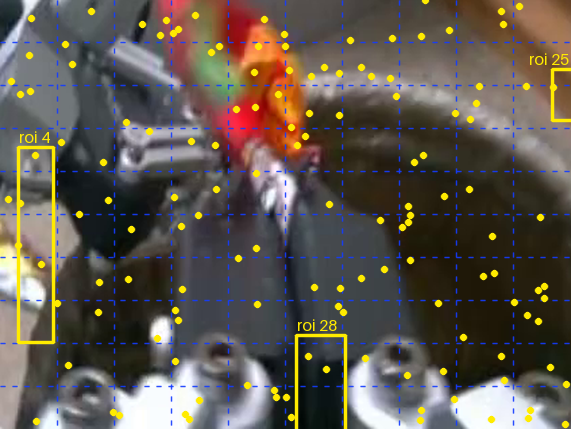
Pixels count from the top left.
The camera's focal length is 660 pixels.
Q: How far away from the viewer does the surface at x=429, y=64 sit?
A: Its depth is about 1038 millimeters.
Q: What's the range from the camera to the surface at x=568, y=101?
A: The depth is 981 millimeters.
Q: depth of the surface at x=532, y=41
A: Maybe 1008 millimeters.
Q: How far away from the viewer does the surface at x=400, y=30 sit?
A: Its depth is about 1088 millimeters.
